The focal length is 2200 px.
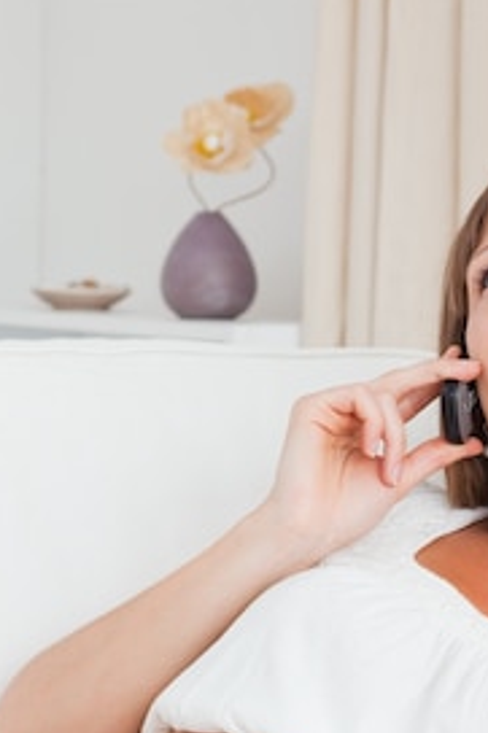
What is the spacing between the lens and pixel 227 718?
4.96ft

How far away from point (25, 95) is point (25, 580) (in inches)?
115

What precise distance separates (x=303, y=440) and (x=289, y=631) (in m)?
0.20

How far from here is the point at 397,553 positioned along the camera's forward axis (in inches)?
66.2

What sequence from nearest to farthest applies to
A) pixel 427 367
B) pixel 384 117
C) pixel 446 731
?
pixel 446 731 < pixel 427 367 < pixel 384 117

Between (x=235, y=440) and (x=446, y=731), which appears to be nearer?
(x=446, y=731)

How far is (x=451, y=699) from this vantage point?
4.80ft

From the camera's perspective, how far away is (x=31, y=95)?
4.60 m

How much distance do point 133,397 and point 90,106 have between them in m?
2.66

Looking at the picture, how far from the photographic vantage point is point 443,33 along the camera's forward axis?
301 cm

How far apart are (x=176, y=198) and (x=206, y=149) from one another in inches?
32.0

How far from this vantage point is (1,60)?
4554 mm

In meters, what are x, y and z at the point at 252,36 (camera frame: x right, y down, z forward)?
(0.02, -0.60, 4.03)

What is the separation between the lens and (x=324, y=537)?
1.70 meters

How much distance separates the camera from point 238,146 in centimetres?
340

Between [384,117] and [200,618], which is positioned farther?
[384,117]

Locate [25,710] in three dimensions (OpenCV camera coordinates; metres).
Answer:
(-0.17, 0.26, 1.67)

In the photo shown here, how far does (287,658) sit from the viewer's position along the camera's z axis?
5.01ft

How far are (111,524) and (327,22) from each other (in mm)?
1510

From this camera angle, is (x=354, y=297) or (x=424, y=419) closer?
(x=424, y=419)

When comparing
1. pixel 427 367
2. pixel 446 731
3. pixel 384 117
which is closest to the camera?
pixel 446 731

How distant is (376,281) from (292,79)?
94cm

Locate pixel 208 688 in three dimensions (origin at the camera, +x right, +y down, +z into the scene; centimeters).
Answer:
(-3, 23, 155)
